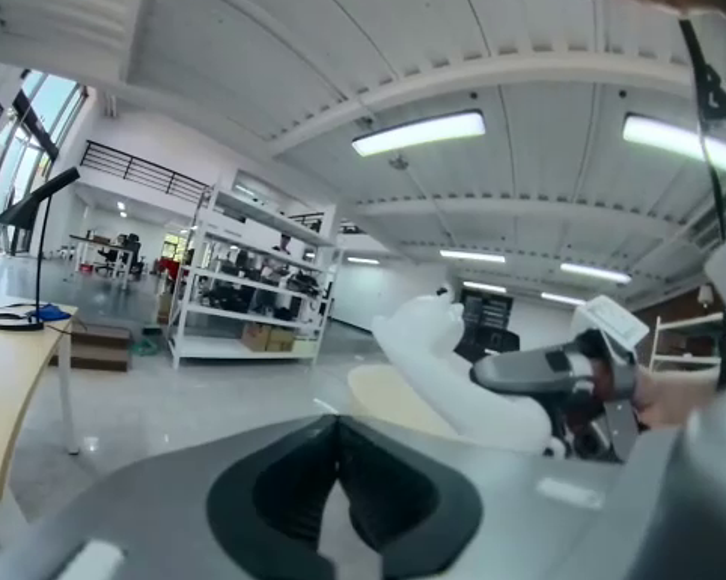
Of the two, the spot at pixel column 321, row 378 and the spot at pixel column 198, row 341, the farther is the spot at pixel column 321, row 378.
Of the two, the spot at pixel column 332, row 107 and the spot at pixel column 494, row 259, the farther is the spot at pixel column 494, row 259.
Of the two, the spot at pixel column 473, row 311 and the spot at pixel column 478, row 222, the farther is the spot at pixel column 473, row 311.
